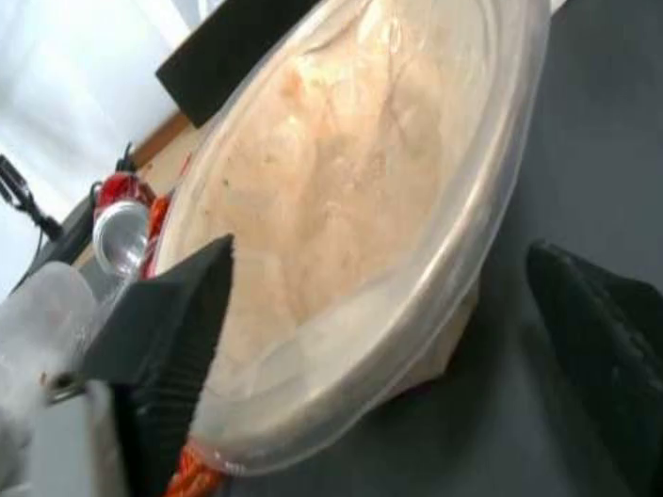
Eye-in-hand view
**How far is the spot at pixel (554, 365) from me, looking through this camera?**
13.5 cm.

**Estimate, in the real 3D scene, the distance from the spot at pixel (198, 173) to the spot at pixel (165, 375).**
14.7 cm.

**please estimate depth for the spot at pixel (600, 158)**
16.3 cm.

